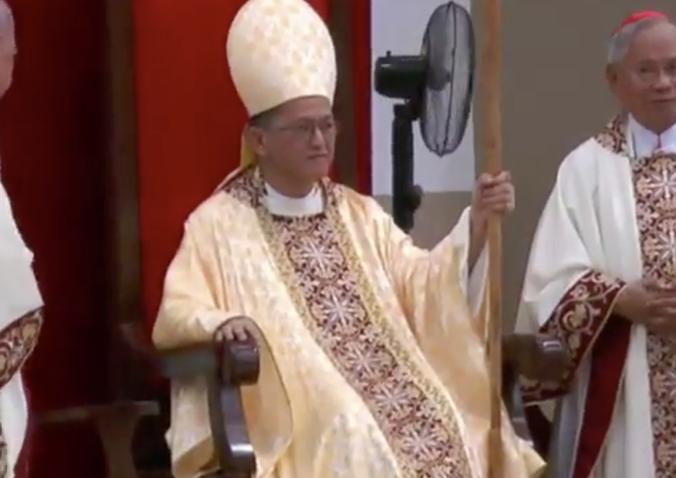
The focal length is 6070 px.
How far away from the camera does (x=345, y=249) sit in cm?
1484

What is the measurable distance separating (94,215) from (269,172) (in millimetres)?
1367

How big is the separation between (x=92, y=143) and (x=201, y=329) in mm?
2265

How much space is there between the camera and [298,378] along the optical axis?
14149 millimetres

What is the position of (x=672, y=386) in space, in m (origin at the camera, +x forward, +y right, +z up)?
(14.70, 0.81, -0.36)

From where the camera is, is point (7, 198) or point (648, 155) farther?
point (648, 155)

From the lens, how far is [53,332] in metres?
15.9

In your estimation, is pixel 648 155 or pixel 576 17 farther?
pixel 576 17

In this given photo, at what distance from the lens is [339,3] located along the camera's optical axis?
52.0 ft

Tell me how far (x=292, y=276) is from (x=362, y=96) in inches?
62.0

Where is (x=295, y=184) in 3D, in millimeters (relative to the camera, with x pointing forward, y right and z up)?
(14799, -105, 132)

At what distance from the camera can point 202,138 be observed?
15.4 meters

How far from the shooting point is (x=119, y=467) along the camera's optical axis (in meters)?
14.1

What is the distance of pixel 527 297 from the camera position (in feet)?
48.7

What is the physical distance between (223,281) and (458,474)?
99 cm

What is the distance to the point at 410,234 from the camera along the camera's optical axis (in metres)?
16.5

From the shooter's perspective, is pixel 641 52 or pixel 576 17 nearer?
pixel 641 52

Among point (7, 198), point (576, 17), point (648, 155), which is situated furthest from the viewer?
point (576, 17)

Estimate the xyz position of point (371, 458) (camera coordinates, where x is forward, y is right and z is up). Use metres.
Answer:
(13.68, 0.08, -0.49)

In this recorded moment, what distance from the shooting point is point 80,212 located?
632 inches

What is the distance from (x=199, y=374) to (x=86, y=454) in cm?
203

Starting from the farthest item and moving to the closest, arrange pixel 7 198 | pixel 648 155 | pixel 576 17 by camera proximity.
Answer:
pixel 576 17 → pixel 648 155 → pixel 7 198

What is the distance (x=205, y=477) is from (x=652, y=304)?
1.18 meters
